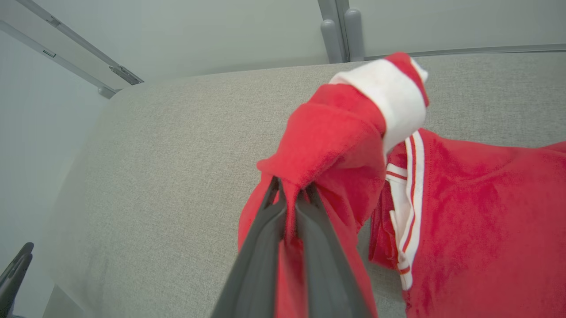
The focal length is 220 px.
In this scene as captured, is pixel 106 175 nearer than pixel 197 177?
No

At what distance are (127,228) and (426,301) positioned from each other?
0.411 metres

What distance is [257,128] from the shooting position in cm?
32.0

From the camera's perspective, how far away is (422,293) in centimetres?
15.8

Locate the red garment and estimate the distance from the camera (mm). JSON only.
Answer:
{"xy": [477, 208], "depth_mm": 171}

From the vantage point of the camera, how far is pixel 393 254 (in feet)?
0.616

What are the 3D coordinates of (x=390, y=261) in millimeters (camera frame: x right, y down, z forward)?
(96, 92, 192)

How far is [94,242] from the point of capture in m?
0.382

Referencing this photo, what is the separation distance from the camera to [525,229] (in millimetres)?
154

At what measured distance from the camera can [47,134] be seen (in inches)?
30.07

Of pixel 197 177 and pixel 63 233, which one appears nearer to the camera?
pixel 197 177

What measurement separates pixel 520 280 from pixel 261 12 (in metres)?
0.656

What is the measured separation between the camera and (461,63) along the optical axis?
25.4 cm

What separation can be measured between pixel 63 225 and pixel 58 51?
0.714 meters

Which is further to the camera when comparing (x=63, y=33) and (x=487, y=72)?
(x=63, y=33)

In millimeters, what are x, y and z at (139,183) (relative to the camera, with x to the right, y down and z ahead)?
(-248, 45, 375)

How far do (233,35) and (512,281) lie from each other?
2.436 ft

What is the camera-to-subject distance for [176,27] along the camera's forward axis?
666mm
